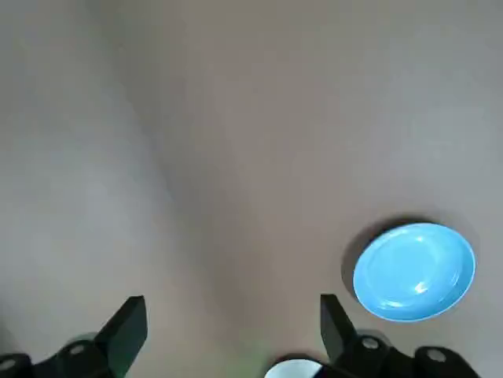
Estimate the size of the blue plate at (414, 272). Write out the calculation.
Physical span ≈ 20.0 cm
Opposite edges: (354, 272), (474, 272)
Span in pixels = 474 - 354 = 120 px
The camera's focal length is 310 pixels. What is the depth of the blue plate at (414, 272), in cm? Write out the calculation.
Depth = focal length × physical span / span in pixels = 310 × 20.0 / 120 = 51.7 cm
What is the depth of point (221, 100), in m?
0.440
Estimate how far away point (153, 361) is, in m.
0.642
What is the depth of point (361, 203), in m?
0.490
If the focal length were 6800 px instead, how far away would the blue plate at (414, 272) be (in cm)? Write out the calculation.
Depth = focal length × physical span / span in pixels = 6800 × 20.0 / 120 = 1133.3 cm
